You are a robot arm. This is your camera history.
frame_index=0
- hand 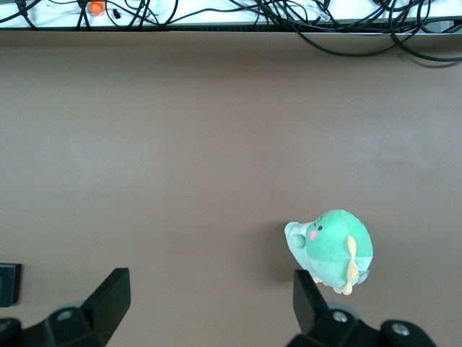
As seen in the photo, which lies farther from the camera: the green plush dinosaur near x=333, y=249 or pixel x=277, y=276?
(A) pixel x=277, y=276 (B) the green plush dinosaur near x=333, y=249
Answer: A
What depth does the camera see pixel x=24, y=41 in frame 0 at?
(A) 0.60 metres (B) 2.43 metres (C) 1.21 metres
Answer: A
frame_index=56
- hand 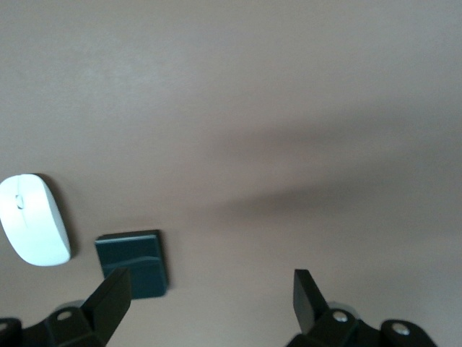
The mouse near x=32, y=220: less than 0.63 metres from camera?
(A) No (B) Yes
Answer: B
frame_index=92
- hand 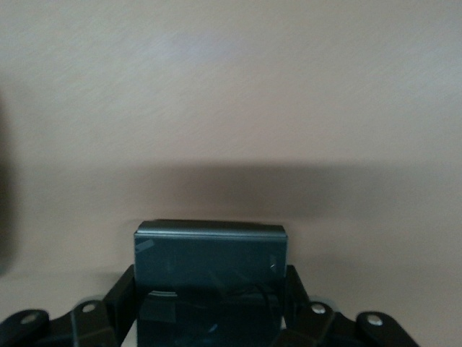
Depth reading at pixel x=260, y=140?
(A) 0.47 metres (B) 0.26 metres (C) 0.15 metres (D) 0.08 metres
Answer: C
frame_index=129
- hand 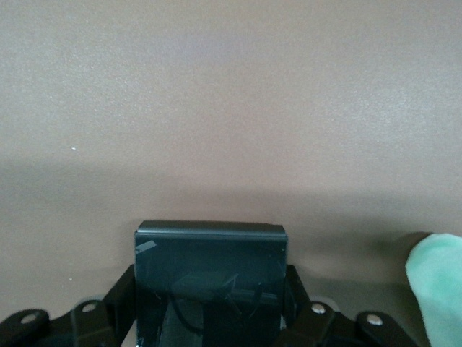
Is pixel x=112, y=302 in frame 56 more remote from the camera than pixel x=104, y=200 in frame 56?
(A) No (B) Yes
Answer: A
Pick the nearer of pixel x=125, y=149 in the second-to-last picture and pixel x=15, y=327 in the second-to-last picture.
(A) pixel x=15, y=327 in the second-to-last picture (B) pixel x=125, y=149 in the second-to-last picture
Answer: A
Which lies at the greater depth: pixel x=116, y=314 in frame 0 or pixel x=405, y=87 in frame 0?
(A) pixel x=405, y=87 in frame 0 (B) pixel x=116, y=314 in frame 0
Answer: A
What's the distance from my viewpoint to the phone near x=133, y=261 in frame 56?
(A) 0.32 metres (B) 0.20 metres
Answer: A
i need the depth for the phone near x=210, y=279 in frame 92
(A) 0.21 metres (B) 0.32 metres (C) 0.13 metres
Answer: C
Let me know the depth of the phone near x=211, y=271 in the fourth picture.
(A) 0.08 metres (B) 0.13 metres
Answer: B
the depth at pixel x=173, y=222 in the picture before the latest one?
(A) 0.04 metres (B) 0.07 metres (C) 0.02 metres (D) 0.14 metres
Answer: D
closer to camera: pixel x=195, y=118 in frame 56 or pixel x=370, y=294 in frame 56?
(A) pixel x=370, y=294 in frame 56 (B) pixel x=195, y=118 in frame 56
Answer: B
